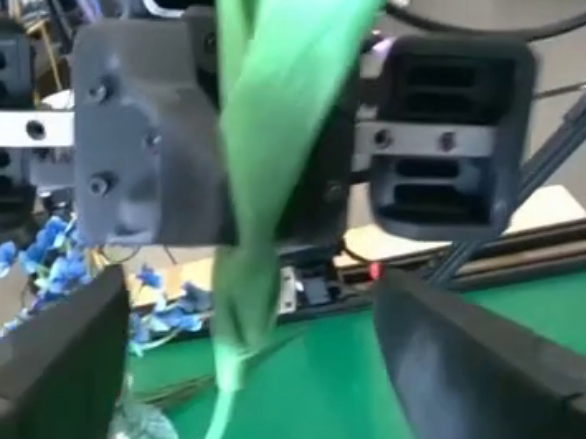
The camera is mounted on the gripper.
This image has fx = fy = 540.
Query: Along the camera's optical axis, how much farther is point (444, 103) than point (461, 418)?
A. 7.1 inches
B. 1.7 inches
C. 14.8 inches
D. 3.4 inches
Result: D
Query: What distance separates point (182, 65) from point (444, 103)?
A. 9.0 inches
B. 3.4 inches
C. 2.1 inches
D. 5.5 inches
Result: B
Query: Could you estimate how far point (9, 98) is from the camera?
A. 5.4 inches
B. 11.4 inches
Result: A
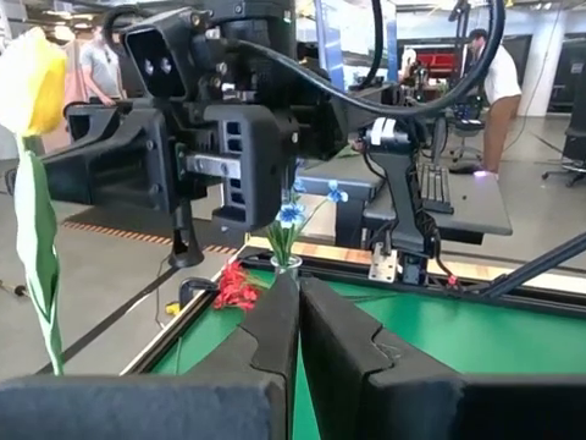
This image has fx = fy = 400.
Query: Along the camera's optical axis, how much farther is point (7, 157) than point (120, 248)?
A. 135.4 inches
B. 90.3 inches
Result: B
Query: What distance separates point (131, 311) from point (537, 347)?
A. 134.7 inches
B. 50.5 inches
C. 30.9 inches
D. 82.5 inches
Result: D
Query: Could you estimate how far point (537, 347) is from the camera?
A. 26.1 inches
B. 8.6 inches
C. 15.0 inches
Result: A
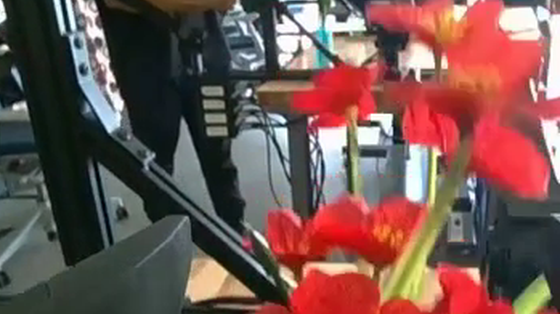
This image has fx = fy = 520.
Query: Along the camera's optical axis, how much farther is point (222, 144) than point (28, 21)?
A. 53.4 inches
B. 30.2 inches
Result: A
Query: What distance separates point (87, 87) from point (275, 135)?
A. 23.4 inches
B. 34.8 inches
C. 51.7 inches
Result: C
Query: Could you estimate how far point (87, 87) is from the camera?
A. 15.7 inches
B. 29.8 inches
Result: A
